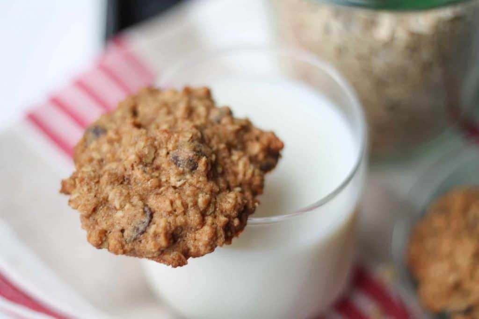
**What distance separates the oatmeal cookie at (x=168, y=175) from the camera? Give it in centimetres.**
27.5

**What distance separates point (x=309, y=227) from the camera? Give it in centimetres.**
29.9

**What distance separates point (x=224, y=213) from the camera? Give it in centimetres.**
26.9

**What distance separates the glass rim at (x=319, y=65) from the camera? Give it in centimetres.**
33.8

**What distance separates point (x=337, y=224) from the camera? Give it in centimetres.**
30.5

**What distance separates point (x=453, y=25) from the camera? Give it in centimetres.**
33.4

